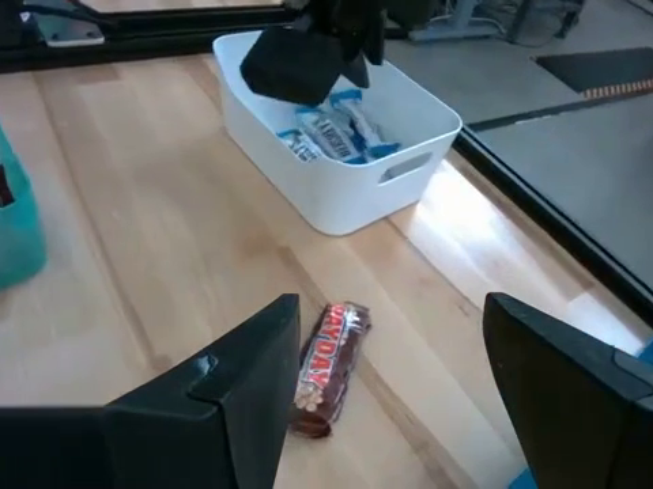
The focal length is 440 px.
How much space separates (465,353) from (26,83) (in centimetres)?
45.9

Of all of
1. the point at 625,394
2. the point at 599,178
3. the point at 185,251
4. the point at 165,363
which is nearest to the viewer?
the point at 625,394

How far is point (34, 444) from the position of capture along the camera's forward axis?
0.037 metres

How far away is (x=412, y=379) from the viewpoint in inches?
11.33

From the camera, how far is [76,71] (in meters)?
0.460

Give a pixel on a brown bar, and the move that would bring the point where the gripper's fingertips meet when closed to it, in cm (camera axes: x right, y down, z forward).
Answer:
(327, 366), offset (-1.9, 5.3, 15.1)

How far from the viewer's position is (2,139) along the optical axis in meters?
0.293

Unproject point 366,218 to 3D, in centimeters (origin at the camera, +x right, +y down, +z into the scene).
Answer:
(3.3, -2.2, 36.2)

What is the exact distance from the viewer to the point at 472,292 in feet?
1.127

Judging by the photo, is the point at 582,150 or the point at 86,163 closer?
the point at 86,163

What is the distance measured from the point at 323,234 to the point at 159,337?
14.3cm

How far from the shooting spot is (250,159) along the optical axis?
40.7 cm

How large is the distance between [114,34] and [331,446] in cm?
46.2

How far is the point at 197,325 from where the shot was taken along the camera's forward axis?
29.4cm

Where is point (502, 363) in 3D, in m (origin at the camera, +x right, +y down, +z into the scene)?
(0.038, 0.026, 0.094)

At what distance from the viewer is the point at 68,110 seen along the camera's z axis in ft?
1.371

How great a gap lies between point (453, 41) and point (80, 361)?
3025 mm

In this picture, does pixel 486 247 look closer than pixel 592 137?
Yes
